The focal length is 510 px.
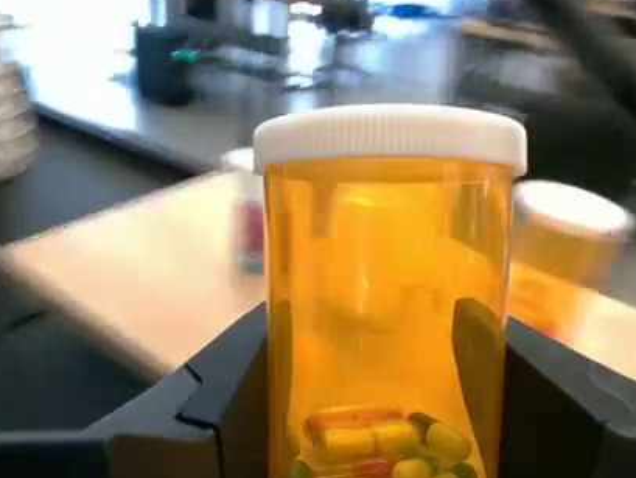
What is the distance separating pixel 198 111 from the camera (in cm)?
335.9

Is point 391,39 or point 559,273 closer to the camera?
point 559,273

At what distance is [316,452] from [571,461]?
0.035 meters

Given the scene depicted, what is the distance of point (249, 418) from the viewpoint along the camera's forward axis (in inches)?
2.84

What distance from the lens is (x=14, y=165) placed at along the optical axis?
44.6 centimetres

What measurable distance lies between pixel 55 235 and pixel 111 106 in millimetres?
3303

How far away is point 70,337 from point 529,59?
3.098m

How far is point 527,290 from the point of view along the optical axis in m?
0.238

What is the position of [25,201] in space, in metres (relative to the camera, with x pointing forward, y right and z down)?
(0.402, -0.230, -0.029)

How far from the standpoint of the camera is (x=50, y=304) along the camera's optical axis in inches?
9.57

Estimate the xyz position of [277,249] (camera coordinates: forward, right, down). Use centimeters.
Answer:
(8.1, -0.6, 0.2)

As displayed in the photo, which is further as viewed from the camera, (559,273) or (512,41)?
(512,41)

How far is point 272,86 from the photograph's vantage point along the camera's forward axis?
346.3cm

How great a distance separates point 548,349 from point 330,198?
4.2 centimetres

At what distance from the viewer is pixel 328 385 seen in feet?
0.247

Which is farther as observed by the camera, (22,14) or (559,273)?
(22,14)

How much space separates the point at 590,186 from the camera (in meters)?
2.171
